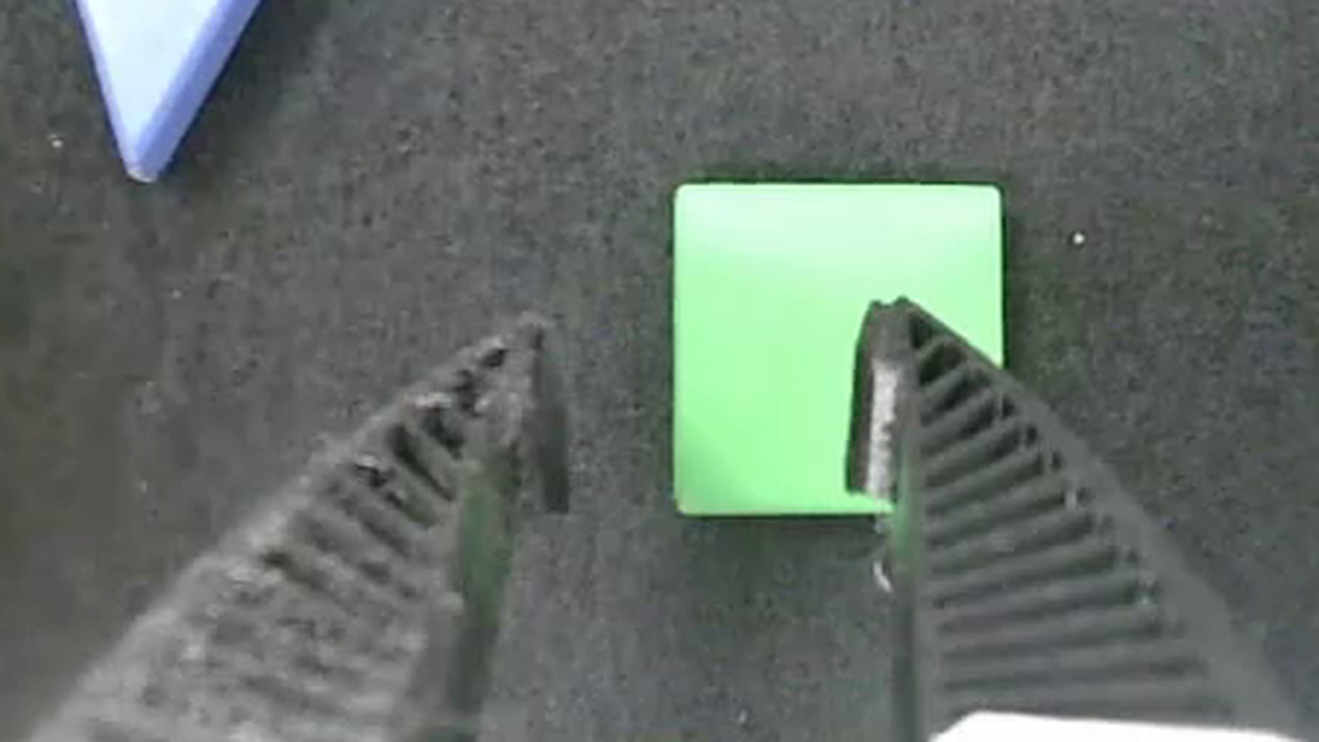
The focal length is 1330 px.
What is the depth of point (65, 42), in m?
0.153
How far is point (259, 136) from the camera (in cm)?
15.2
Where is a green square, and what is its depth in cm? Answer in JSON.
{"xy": [816, 338], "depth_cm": 14.4}
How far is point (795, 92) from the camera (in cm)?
15.4
